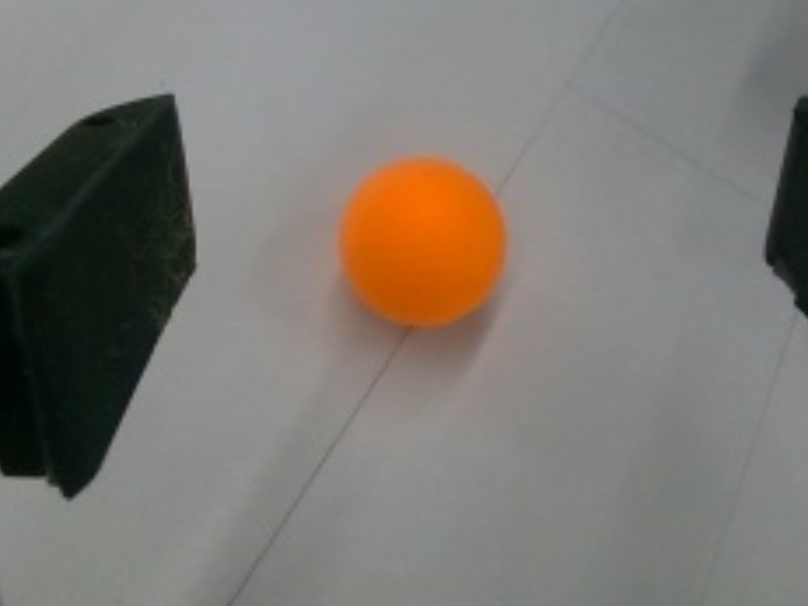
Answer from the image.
Prompt: Let me know the depth of the orange ball. Tell me briefly.
Response: It's roughly 16.6 cm from the lens.

Prompt: Not the length, the width: how wide is the orange ball? Tell me briefly.
Response: Looks like 3.9 cm.

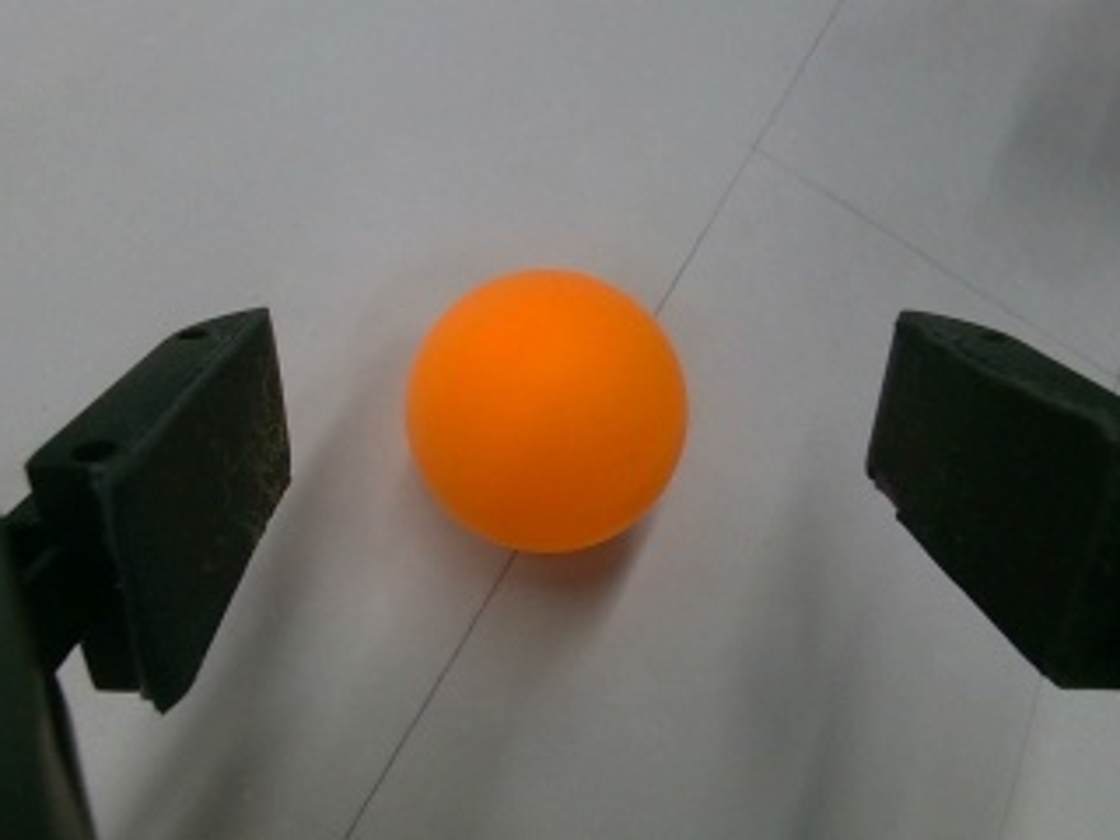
Prompt: Let me know the depth of the orange ball. Tell me briefly.
Response: It's roughly 9.2 cm from the lens.

